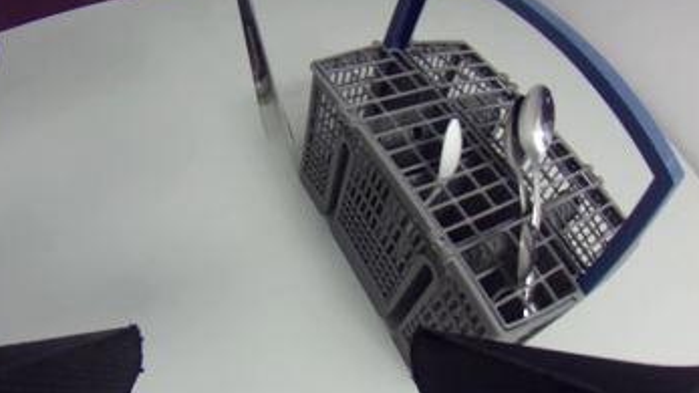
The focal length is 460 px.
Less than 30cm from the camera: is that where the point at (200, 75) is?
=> no
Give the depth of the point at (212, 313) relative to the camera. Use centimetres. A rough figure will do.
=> 31cm
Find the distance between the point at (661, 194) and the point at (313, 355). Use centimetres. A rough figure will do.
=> 24cm
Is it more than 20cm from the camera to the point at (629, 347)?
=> yes
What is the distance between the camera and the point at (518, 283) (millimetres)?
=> 224mm
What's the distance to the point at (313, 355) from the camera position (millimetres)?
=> 302mm
